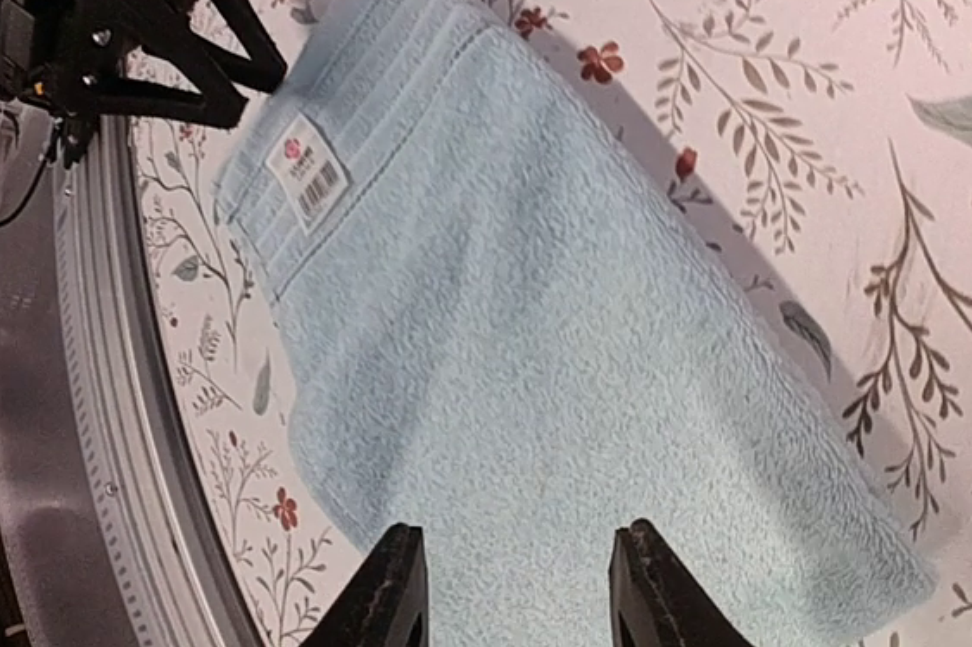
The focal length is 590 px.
Query: In this image, how far are the gripper's fingertips from the blue towel at <532, 366>? Roughly is fine. Reply in plain English.
Result: 3 inches away.
